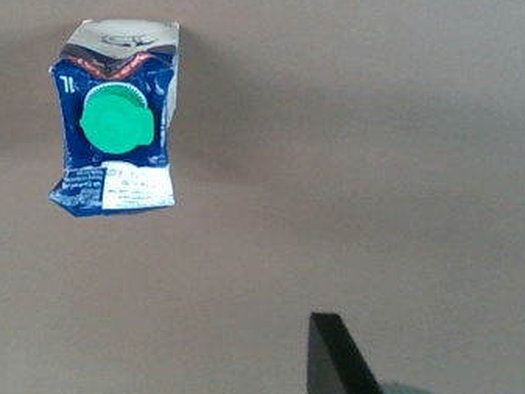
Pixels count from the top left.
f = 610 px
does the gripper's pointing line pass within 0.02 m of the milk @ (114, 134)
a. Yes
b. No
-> b
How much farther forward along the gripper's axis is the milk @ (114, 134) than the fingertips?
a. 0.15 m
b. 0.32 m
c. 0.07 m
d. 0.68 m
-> a
